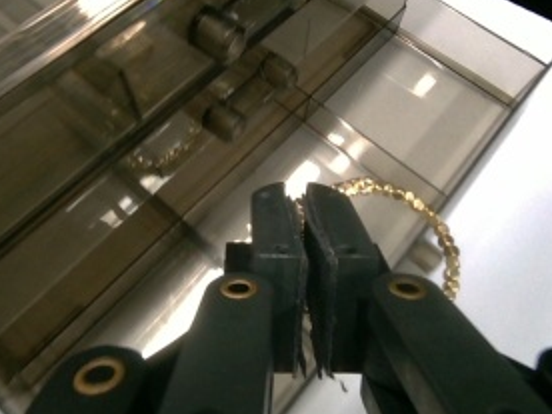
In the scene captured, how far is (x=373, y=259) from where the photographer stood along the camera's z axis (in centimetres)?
7.8

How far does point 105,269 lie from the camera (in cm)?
13.3

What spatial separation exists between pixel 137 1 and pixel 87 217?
0.056m

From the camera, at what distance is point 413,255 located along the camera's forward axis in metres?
0.143

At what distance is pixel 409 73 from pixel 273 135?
0.261 ft

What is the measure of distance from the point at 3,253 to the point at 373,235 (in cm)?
12.5

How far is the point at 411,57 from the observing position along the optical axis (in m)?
0.212

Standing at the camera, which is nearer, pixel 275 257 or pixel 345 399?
pixel 275 257

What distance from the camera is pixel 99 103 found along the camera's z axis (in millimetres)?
90

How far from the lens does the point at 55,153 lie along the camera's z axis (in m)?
0.089

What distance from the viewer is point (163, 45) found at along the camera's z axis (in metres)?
0.095

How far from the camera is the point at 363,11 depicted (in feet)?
0.586

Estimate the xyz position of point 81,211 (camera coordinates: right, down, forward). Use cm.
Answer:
(-4.9, 0.1, 10.7)

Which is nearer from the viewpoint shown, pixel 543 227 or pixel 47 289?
pixel 47 289

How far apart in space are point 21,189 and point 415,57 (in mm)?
186

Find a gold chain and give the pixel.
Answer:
(447, 241)

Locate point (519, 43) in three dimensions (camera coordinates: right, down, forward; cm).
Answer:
(12.1, -8.2, 22.2)
